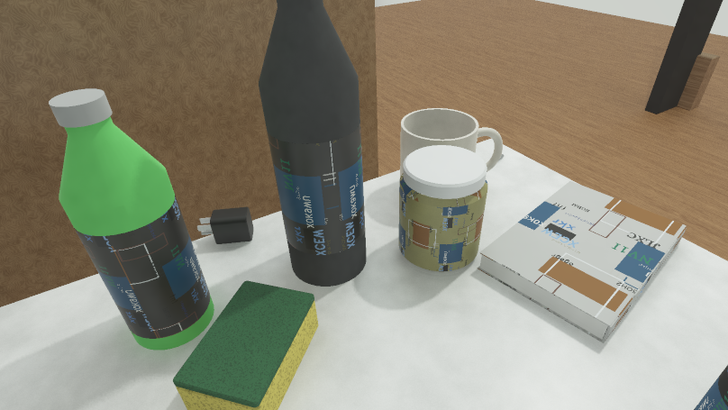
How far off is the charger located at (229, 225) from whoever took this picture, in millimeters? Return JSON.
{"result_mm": 451}

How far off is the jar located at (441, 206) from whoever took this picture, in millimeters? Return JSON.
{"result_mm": 369}

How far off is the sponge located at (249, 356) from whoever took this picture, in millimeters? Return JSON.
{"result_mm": 304}

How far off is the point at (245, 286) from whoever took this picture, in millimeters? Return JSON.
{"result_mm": 360}

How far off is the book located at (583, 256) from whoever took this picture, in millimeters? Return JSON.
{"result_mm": 399}

